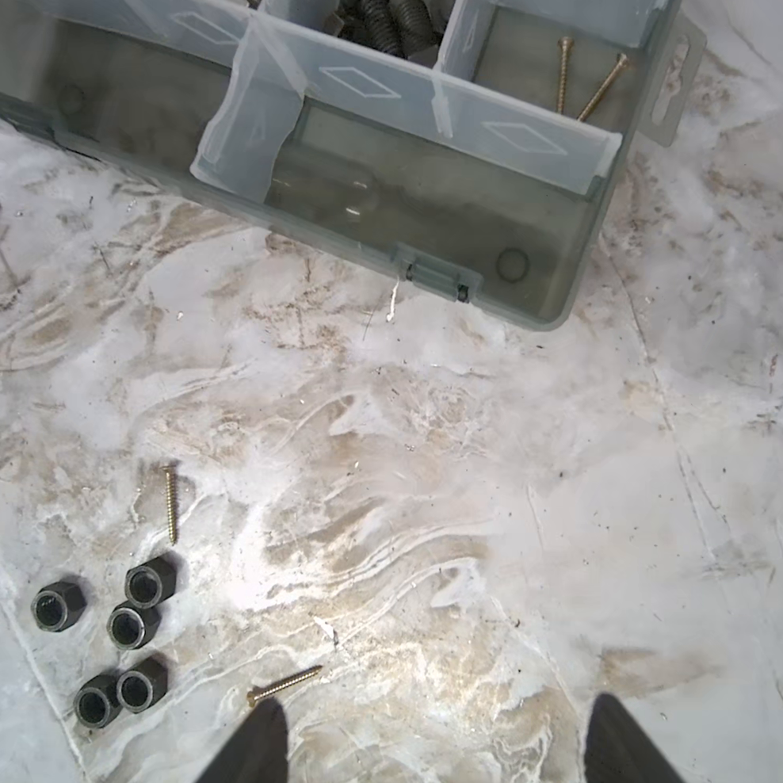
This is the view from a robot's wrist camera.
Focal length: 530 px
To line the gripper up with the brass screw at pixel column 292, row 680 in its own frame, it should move 2.7 inches left and 5.5 inches down.
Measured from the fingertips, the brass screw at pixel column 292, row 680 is 7.9 inches away.
